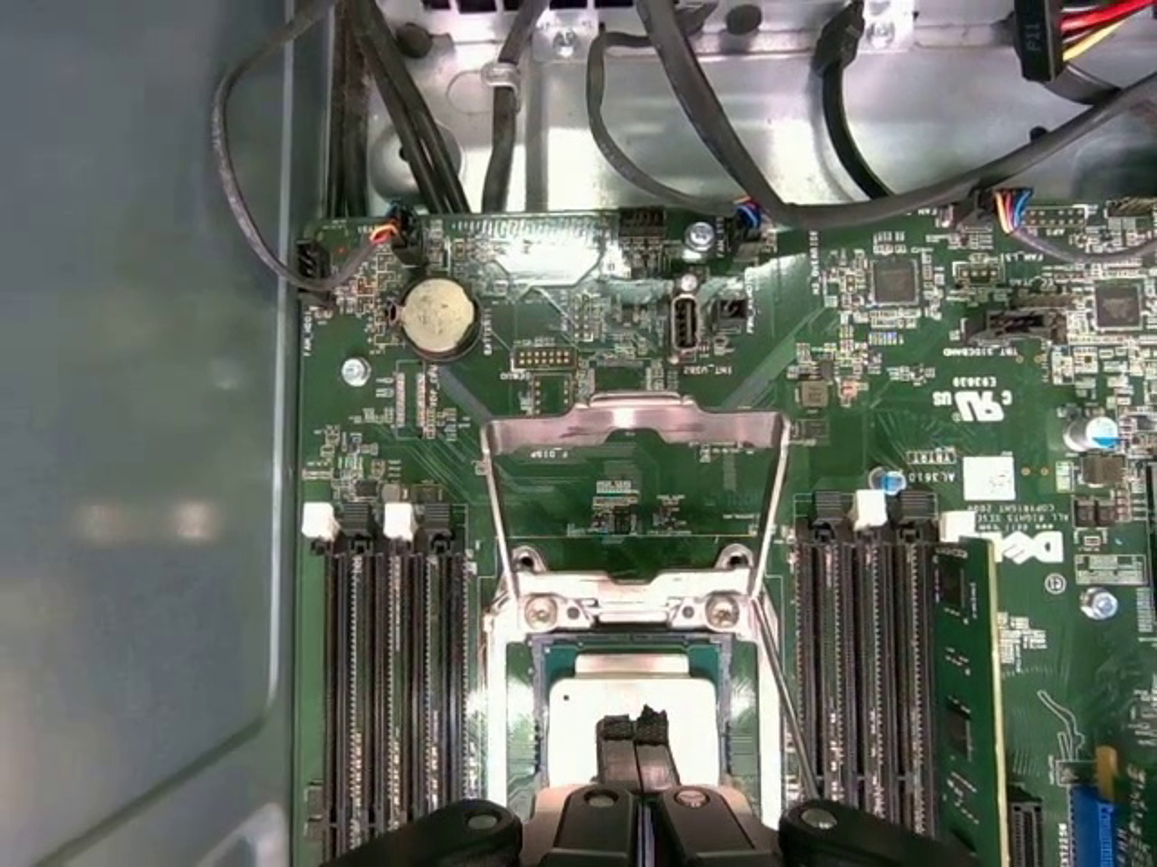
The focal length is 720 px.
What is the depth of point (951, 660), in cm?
17.0
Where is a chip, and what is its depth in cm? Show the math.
Position in the image: (893, 275)
Edges: (872, 281), (917, 281)
Size in the image = 917 - 872 = 45 px
Real size ~ 1.2 cm
Depth = focal length * real size / size in the image = 720 * 1.2 / 45 = 19.2 cm
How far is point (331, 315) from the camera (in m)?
0.198
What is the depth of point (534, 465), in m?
0.192
